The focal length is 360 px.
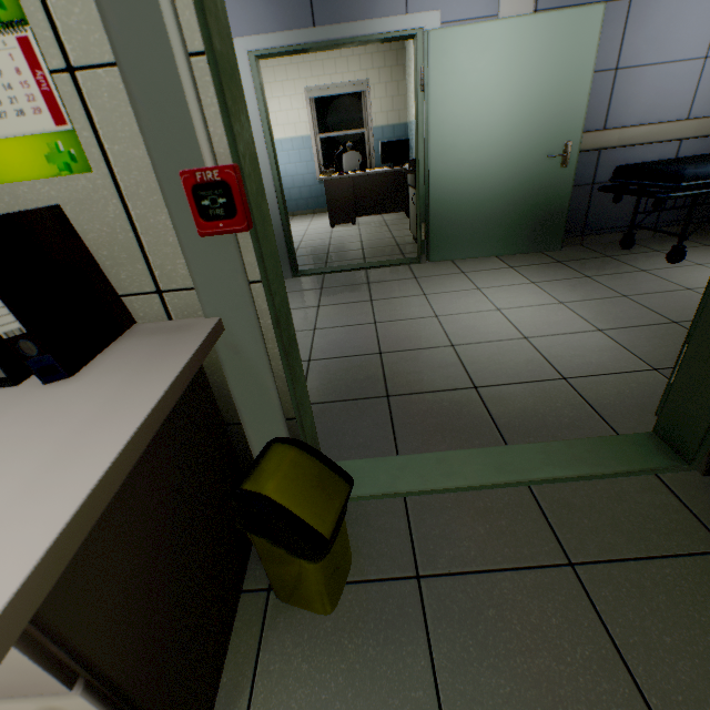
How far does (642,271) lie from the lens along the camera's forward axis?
3.24 metres

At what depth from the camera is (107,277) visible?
95cm

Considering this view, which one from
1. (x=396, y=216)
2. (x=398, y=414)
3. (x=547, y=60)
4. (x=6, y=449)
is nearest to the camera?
(x=6, y=449)

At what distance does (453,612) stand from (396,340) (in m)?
1.78

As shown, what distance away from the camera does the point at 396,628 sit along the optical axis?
1.06 m

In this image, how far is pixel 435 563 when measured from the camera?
1211mm

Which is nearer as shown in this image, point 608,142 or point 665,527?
point 665,527

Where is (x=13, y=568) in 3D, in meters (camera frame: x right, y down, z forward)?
(-0.39, 0.24, 0.41)

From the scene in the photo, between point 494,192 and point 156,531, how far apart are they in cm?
402

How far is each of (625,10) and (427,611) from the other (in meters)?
4.82

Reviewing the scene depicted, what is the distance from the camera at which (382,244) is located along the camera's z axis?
17.0 feet

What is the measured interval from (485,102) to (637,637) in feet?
12.8

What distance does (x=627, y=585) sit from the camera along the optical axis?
1.09 m

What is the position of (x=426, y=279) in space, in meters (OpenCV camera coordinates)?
(0.74, -0.79, 3.69)

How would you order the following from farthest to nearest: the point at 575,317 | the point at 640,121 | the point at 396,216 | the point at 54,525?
1. the point at 396,216
2. the point at 640,121
3. the point at 575,317
4. the point at 54,525

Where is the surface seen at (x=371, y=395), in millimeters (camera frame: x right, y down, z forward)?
(94, 236, 2066)

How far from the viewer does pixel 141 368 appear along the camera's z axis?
79cm

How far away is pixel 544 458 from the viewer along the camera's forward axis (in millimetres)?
1506

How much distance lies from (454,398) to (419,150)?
9.34 ft

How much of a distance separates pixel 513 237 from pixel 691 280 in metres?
1.57

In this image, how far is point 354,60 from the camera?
23.4 ft

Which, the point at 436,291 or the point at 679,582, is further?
the point at 436,291

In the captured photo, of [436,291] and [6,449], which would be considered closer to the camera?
[6,449]
